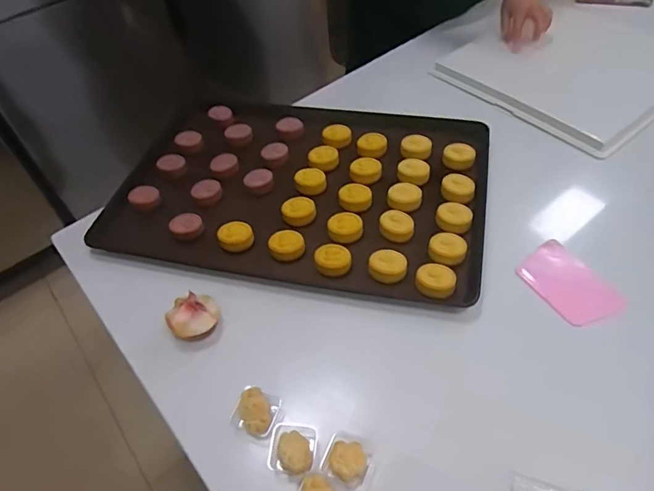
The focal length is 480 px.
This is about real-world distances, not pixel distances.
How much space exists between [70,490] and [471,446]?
1.318 metres

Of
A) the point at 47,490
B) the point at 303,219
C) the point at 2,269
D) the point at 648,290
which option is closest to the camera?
the point at 303,219

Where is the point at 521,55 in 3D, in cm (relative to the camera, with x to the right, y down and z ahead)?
(41.8, -40.7, 102.2)

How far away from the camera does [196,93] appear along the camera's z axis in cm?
169.9

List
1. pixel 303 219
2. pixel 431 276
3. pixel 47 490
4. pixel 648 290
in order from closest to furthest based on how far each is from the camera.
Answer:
pixel 431 276 → pixel 303 219 → pixel 648 290 → pixel 47 490

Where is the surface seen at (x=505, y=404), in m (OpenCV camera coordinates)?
(0.401, 0.356, 1.067)

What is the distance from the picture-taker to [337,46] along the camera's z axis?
6.831 ft

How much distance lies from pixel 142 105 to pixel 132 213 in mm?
979

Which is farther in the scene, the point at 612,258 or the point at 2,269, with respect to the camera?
the point at 2,269

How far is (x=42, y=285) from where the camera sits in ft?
6.560

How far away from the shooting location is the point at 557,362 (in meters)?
1.066

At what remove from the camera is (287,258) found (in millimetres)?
697

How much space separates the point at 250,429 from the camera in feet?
1.788

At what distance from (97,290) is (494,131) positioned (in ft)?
2.924

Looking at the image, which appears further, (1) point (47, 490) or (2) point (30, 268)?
(2) point (30, 268)

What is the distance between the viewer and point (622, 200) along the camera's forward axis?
105.5 centimetres

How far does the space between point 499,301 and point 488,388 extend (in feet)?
0.681

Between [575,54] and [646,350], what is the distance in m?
0.653

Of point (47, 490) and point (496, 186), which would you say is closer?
point (496, 186)

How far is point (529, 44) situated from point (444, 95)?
0.200m

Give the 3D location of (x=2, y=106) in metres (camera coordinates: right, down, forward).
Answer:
(-0.852, -0.365, 1.249)

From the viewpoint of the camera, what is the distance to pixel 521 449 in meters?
1.019

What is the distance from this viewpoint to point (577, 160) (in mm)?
1083
